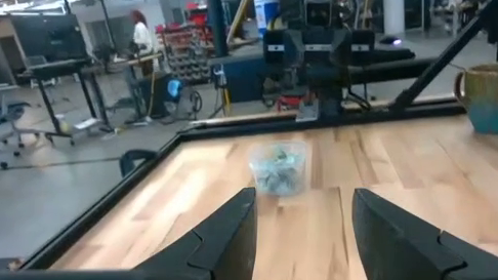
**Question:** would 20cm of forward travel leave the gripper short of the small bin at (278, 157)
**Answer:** Yes

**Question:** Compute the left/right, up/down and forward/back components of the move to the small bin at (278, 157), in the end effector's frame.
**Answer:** 0.8cm to the left, then 10.0cm down, then 28.6cm forward

